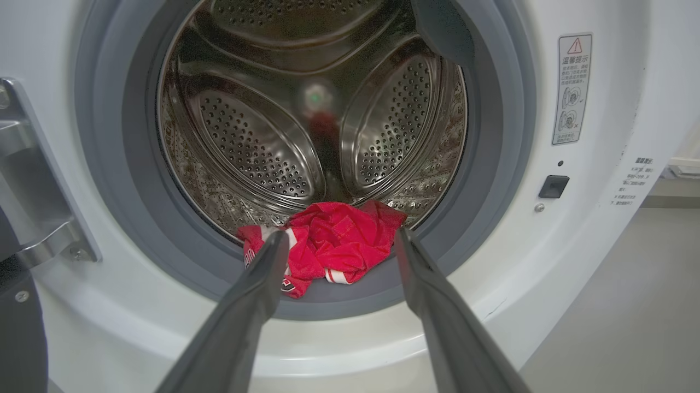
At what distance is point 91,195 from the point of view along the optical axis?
7.44 inches

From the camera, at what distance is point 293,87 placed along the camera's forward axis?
49.3 cm

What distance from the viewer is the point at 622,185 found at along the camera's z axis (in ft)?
0.728

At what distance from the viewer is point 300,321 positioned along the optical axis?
0.955ft

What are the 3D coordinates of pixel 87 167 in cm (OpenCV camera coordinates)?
(-18.1, -3.0, 17.7)

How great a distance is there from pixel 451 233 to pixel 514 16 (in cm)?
18.0

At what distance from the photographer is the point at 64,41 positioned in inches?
5.50

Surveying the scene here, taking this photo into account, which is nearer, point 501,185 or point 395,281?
point 501,185

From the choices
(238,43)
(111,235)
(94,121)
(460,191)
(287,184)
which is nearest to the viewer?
(94,121)

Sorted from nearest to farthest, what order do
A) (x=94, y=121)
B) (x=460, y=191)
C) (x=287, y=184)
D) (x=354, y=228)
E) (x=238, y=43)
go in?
(x=94, y=121)
(x=460, y=191)
(x=354, y=228)
(x=238, y=43)
(x=287, y=184)

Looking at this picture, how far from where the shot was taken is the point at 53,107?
156 mm

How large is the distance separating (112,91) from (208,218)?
16.7 centimetres

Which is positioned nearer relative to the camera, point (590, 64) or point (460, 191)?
point (590, 64)

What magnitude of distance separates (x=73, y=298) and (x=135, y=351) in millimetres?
77

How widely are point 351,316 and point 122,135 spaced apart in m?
0.259

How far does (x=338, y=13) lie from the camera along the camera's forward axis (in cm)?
43.7

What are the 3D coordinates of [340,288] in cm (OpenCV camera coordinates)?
(-1.1, 8.8, 30.4)

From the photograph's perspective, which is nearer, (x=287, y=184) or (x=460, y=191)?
(x=460, y=191)

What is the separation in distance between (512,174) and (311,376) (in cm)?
30.6

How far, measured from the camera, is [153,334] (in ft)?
0.851

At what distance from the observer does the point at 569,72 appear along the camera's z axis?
7.27 inches

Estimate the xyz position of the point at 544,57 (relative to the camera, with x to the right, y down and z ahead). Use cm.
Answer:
(13.4, -10.7, 17.8)

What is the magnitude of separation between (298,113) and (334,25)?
16.2 cm
